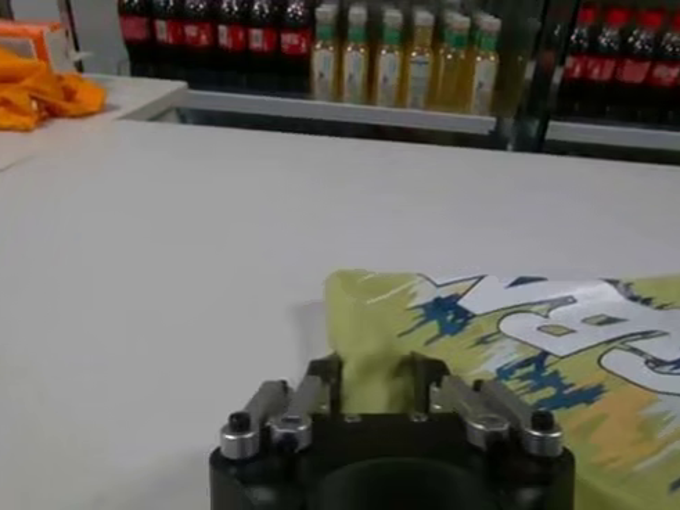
Who's closer to the camera, pixel (528, 366) or pixel (532, 261)? Format: JSON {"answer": "pixel (528, 366)"}
Which has the larger distance to the camera, pixel (207, 75) or pixel (125, 86)? Format: JSON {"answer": "pixel (207, 75)"}
Determine whether pixel (521, 72) is located at a distance greater than 1700 mm from the camera. Format: JSON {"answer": false}
How much distance separates the camera from pixel (317, 76) in mm? Format: JSON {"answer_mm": 1038}
What's the straight distance from pixel (207, 75) over to pixel (521, 72) in mm? Format: JSON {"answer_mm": 690}
Looking at this photo, what's the depth of pixel (562, 51) in mm? Format: JSON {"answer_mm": 887}
Tell me the distance between pixel (317, 76) and pixel (562, 51). Answer in mm. Format: JSON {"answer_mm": 510}
Between pixel (532, 261) and pixel (528, 366), what's the distance in mm? Format: JSON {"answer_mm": 133}
